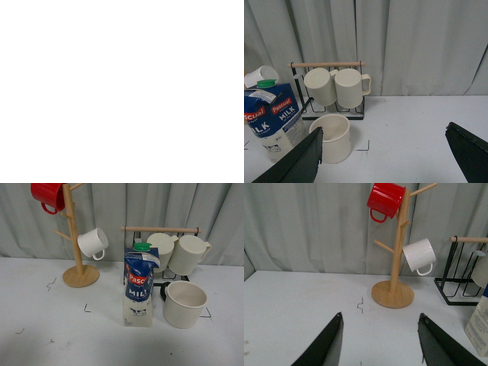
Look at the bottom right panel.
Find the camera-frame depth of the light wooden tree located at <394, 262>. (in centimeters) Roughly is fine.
48 centimeters

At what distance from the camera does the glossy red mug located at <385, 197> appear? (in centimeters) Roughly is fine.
37 centimeters

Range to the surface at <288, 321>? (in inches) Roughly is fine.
17 inches

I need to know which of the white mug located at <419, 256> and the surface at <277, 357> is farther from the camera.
the white mug located at <419, 256>

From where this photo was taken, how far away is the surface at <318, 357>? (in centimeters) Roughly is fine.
7 centimeters

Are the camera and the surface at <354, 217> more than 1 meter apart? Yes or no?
no

